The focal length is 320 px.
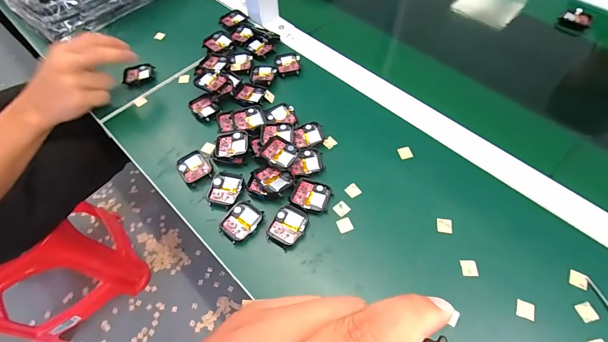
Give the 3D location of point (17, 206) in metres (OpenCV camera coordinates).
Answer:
(-0.526, 0.066, 0.585)

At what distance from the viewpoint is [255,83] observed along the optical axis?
472 mm

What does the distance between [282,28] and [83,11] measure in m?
0.33

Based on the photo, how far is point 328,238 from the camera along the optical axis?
357 millimetres

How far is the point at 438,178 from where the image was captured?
1.274 ft

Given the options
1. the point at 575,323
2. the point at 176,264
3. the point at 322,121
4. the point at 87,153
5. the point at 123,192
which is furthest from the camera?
the point at 123,192

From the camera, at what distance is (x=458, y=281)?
1.077ft

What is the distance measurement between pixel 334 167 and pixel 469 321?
215 mm

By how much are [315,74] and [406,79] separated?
0.16 metres

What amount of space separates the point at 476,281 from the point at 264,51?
431 mm

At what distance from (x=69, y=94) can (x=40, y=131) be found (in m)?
0.08

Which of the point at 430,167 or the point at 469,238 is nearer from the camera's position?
the point at 469,238

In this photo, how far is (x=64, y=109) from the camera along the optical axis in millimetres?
418

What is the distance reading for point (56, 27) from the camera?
51.5 centimetres

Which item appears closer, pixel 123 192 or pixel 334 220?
pixel 334 220

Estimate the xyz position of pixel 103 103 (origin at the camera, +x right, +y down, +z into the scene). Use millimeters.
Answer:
(-287, -97, 456)

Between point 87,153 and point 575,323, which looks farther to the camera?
point 87,153

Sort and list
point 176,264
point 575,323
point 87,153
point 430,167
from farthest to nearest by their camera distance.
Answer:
point 176,264
point 87,153
point 430,167
point 575,323

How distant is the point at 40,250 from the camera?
72.6cm

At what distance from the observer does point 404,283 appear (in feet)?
1.09

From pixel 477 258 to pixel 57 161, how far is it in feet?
2.36

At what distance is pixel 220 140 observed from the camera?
0.41 m

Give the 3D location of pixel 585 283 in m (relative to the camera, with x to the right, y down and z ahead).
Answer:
(0.283, 0.113, 0.320)
